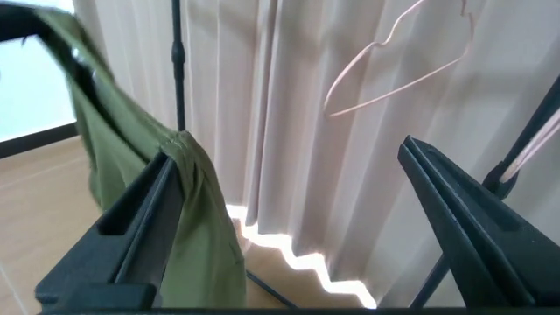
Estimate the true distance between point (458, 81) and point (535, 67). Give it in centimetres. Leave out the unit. 12.9
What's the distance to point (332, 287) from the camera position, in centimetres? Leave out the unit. 106.9
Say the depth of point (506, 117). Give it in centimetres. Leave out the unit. 62.3
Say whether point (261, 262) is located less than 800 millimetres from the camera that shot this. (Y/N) N
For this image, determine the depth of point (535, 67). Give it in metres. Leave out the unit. 0.557
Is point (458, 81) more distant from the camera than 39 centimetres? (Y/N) Y
